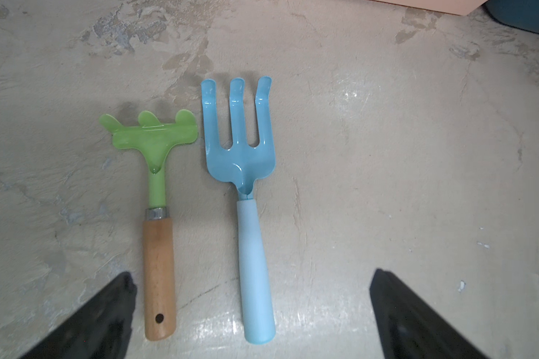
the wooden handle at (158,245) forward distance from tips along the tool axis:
3 inches
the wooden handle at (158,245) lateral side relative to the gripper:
left
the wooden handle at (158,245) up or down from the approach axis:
down
